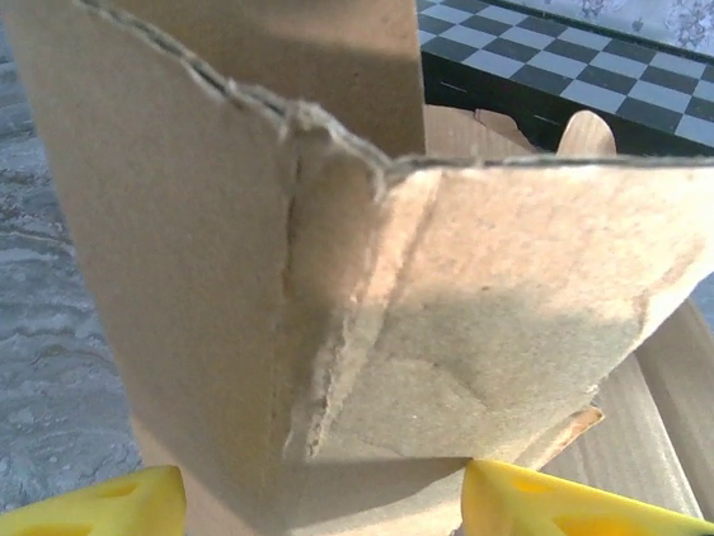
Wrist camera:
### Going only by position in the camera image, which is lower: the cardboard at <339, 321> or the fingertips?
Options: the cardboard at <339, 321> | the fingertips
the fingertips

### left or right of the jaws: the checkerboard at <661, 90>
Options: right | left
right

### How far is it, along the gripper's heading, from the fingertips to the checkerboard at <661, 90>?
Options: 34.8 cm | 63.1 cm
34.8 cm

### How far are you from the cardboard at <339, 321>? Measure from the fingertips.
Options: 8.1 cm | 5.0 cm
5.0 cm

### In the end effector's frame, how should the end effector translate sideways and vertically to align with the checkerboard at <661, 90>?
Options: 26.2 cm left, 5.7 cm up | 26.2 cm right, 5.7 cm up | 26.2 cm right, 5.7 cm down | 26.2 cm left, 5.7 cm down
26.2 cm right, 5.7 cm up

